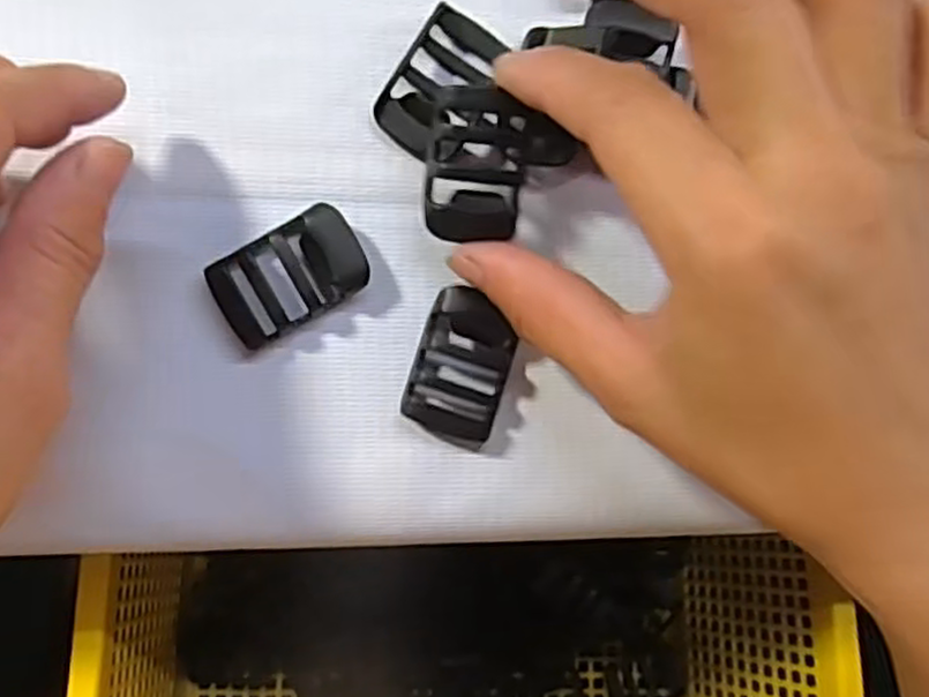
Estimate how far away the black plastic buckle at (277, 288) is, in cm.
21.3
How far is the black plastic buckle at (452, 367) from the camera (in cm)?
22.0
